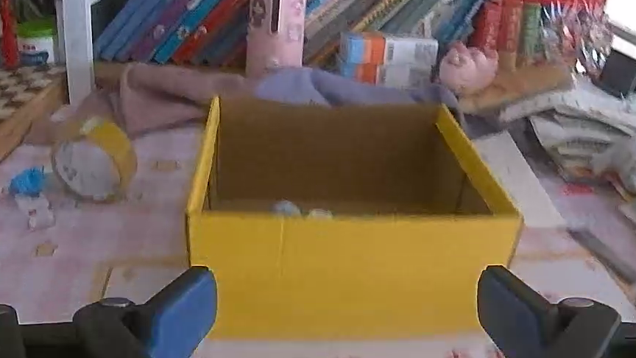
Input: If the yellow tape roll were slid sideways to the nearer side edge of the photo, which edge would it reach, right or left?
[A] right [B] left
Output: B
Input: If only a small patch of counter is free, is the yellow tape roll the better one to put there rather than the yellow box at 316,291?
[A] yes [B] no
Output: A
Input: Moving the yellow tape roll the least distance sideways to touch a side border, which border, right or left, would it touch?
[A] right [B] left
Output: B
